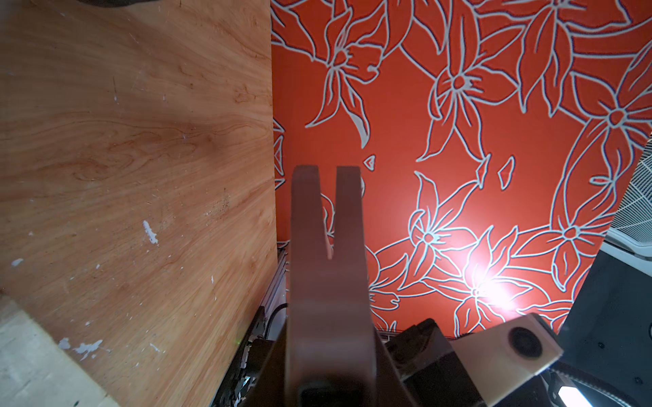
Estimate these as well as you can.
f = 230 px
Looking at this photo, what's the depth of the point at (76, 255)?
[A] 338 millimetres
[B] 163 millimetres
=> [B] 163 millimetres
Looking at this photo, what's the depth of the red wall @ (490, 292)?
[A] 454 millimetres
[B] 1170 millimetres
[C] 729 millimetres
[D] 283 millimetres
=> [C] 729 millimetres
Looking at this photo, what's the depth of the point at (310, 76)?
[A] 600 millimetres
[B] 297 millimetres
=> [A] 600 millimetres
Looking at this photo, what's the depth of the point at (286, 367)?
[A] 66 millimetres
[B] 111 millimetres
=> [A] 66 millimetres
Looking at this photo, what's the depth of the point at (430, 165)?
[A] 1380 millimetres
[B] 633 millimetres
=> [B] 633 millimetres
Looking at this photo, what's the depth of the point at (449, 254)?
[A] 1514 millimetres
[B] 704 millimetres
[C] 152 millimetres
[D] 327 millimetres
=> [B] 704 millimetres
